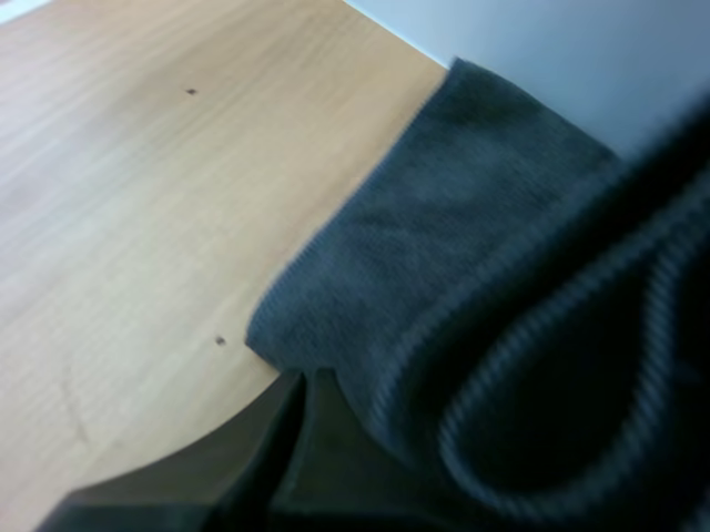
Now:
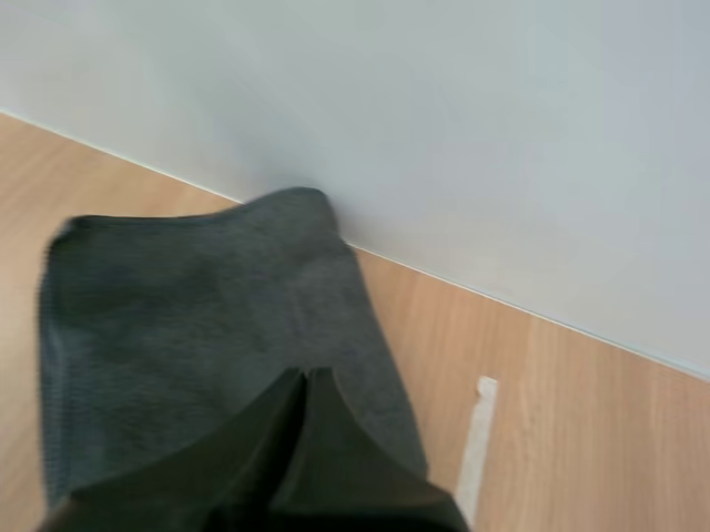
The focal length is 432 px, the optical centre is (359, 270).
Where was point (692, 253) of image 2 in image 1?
out of view
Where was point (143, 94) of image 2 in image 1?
out of view
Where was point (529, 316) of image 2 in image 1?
out of view
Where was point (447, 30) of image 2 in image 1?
out of view
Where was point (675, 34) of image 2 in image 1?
out of view
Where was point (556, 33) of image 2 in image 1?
out of view
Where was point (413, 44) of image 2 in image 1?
out of view
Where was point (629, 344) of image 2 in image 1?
out of view
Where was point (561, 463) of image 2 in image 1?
out of view
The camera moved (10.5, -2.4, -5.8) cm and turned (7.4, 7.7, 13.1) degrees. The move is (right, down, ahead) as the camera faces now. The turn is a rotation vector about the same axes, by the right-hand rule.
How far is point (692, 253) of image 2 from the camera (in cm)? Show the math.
Match in image 1: out of view, so can't triangulate
Estimated depth ≈ 21.0 cm
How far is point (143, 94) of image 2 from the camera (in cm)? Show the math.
Match in image 1: out of view, so can't triangulate
Estimated depth ≈ 28.1 cm
